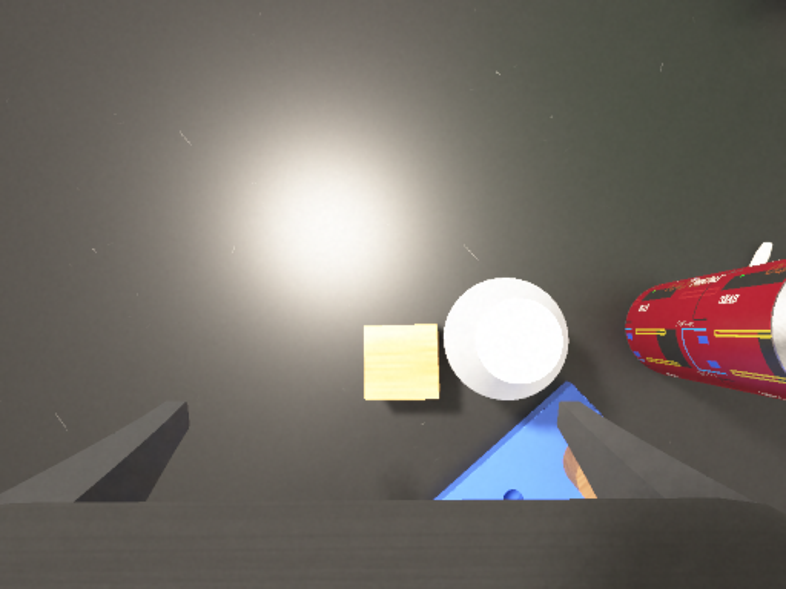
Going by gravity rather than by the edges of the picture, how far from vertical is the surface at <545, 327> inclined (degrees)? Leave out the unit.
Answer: 90
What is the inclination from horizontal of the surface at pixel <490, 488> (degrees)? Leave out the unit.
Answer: 0
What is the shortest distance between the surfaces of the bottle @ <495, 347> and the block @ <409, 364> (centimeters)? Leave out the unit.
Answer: 0.4
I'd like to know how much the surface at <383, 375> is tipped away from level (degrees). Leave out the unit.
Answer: 0
